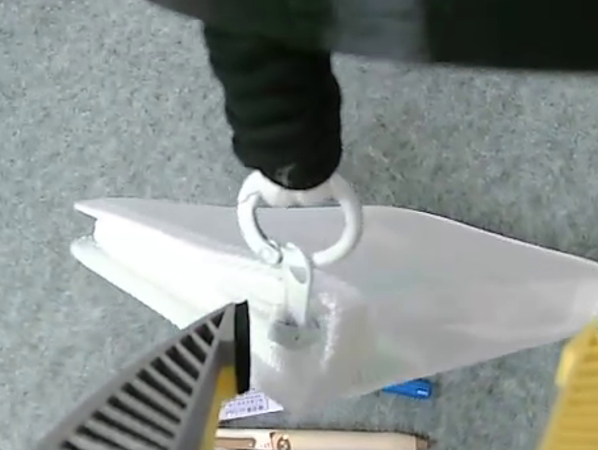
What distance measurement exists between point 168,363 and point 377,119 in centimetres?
28.5

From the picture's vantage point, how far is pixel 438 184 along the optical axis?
344 millimetres

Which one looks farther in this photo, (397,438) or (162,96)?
(162,96)

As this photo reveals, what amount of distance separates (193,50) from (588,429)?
37.0cm

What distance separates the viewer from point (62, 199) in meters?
0.39

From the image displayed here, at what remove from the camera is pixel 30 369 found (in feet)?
1.17

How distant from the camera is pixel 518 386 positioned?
0.30m

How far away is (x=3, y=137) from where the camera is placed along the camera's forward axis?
1.385 feet

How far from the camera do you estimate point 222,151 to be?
15.00 inches

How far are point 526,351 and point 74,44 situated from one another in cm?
36.9

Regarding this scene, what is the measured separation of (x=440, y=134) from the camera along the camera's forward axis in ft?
1.17

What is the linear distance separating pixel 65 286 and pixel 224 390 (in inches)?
11.39

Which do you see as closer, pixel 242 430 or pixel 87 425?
pixel 87 425

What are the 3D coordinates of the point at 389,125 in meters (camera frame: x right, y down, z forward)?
(0.055, -0.060, 0.364)

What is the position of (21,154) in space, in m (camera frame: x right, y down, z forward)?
(-0.195, -0.049, 0.413)

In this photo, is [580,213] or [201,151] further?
[201,151]

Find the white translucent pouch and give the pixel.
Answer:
(458, 283)

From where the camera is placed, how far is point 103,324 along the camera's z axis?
14.00 inches

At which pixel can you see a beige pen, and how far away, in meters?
(313,441), 0.305 meters
